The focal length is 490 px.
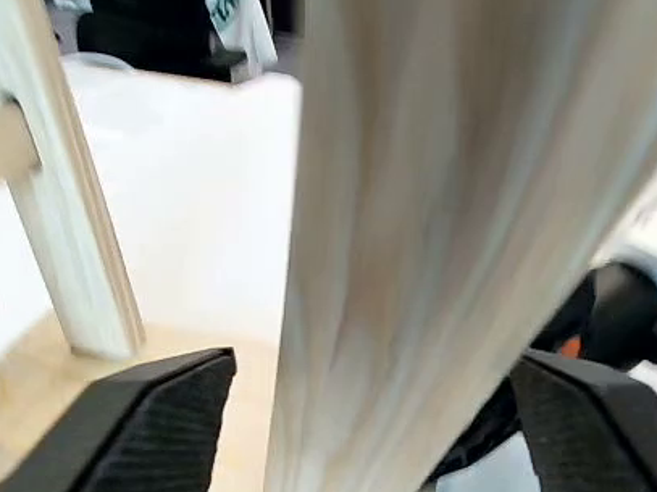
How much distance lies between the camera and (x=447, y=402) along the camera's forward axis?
0.093 metres

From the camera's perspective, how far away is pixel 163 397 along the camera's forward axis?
2.80 inches

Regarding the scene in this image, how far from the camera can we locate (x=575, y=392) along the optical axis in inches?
2.61

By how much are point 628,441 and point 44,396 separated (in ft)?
0.874

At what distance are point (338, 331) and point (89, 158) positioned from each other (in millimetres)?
185

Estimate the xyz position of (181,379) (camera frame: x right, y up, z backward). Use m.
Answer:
(-0.023, -0.021, -0.077)

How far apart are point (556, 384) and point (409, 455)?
0.155ft

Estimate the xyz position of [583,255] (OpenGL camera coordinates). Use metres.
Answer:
(0.039, -0.001, -0.072)

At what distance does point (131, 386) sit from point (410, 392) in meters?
0.050

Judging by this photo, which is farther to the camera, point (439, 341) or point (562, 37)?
point (439, 341)

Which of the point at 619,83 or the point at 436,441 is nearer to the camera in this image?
the point at 619,83

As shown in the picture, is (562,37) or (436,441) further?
(436,441)

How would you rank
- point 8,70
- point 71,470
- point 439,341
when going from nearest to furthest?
point 71,470
point 439,341
point 8,70

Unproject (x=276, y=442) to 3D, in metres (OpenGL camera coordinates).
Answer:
(-0.013, -0.050, -0.118)

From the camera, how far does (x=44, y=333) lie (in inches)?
11.40

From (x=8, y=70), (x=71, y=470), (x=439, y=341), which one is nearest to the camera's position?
(x=71, y=470)

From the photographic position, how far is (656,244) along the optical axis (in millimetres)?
236

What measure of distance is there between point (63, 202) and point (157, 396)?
0.613 ft

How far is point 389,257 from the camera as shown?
2.99 inches

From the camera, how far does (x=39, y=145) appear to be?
218 millimetres

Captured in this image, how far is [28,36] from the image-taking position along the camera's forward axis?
199 millimetres

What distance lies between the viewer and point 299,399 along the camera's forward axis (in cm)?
10.4
